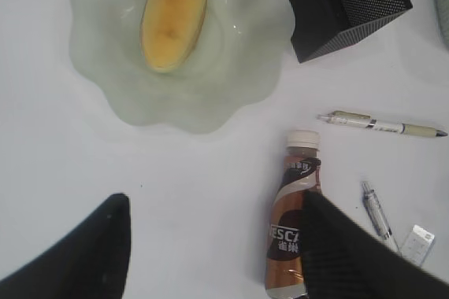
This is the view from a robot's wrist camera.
If the image were rotated 180 degrees, which side of the white cap at pixel (299,138) would the bread at pixel (175,7) be on, left or right?
=> right
Counting pixel rows from the top of the image, which of the bread at pixel (175,7) or the white cap at pixel (299,138) has the higher row index?
=> the white cap
Would turning the camera left swing it away from or toward the white cap at pixel (299,138)?
=> away from
